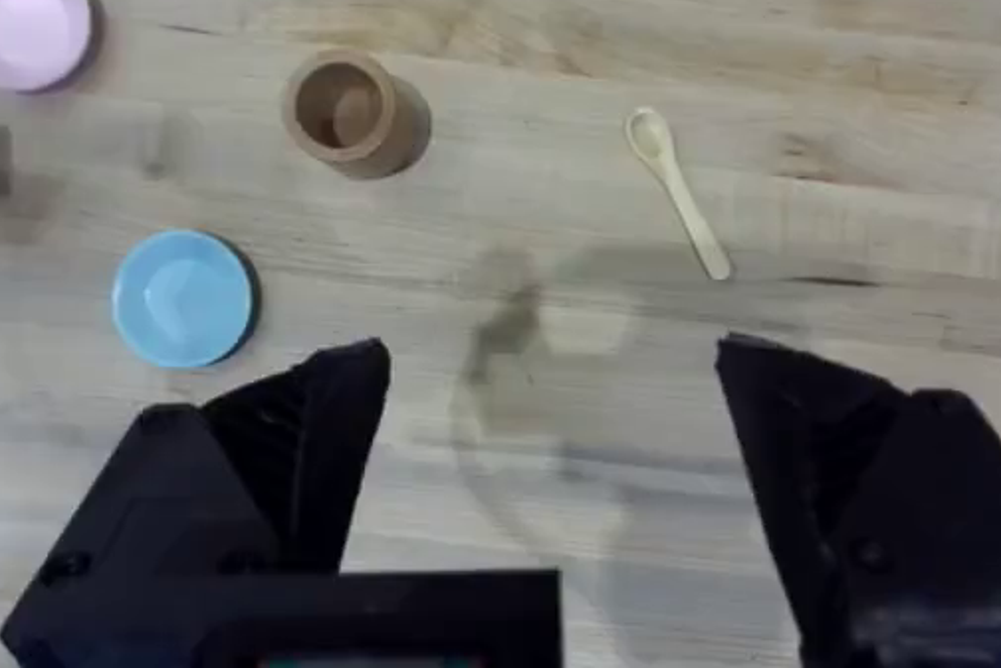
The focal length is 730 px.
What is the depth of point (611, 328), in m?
0.429
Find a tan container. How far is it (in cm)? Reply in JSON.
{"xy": [345, 108], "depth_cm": 40.9}
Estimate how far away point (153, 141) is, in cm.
42.1
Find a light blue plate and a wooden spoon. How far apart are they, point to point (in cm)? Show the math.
Light blue plate: pixel (183, 296), depth: about 41.8 cm
Wooden spoon: pixel (676, 191), depth: about 42.4 cm
Offset across the image: about 29.2 cm
Depth offset = 42.4 - 41.8 = 0.6 cm
Distance = sqrt(offset across the image^2 + depth offset^2) = sqrt(29.2^2 + 0.6^2) = 29.2 cm
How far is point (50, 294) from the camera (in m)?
0.421
